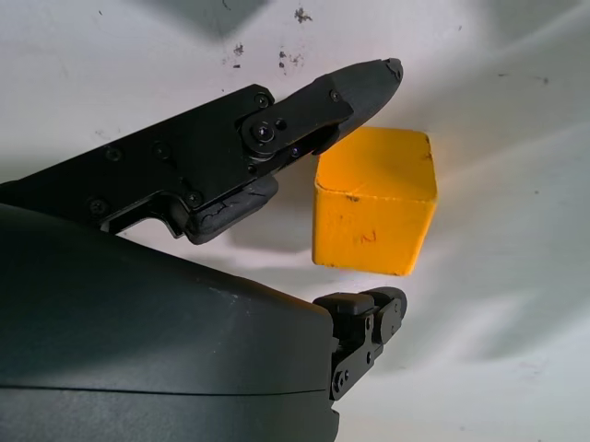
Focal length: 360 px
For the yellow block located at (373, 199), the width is 4.6cm.
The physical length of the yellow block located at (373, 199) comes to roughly 6.5cm.
